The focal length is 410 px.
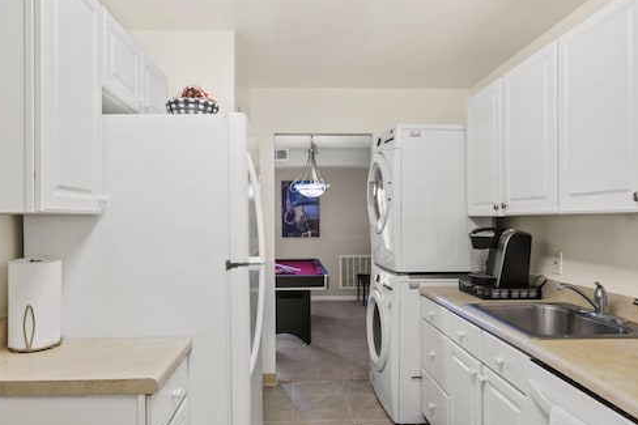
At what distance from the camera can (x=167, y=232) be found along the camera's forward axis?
5.23 ft

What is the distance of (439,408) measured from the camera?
96.9 inches

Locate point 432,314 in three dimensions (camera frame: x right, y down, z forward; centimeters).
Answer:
(71, 64, 259)

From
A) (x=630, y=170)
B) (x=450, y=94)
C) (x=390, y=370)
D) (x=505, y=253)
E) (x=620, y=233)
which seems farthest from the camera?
(x=450, y=94)

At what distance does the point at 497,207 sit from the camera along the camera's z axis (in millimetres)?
2446

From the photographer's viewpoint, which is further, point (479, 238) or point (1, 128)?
point (479, 238)

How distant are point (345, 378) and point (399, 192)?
185 centimetres

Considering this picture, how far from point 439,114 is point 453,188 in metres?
1.23

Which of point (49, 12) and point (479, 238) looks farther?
point (479, 238)

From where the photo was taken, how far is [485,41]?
2895 millimetres

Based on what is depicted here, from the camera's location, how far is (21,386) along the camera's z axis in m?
1.12

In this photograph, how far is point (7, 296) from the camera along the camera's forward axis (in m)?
1.53

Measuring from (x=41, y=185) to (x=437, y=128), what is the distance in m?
2.42

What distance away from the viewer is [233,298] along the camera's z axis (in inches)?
64.1

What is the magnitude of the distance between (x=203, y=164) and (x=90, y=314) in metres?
0.74

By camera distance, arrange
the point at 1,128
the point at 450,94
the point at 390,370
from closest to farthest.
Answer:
the point at 1,128 → the point at 390,370 → the point at 450,94

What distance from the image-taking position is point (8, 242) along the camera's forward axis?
1.52m

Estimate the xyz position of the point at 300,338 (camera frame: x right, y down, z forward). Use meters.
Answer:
(-0.22, 1.45, 4.68)

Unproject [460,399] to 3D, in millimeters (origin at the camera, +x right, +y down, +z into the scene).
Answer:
(737, 977, 2137)

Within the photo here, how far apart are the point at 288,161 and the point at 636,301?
5569 millimetres

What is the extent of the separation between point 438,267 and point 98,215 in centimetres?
213

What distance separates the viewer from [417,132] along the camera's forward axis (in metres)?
2.87

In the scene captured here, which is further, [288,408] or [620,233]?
[288,408]
